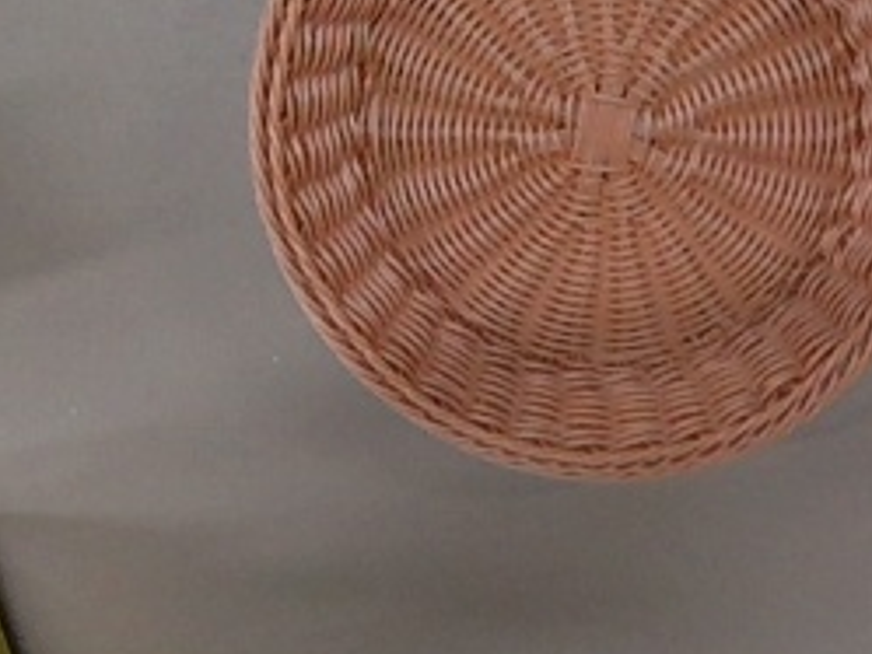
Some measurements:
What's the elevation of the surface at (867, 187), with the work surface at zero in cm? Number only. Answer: 2.8
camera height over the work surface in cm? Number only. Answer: 62.1
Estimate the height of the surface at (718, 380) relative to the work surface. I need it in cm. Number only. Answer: 2.9
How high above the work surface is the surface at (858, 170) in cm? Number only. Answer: 2.3
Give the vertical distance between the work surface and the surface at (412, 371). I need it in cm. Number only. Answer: 4.4
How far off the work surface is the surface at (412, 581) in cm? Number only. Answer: 0.0
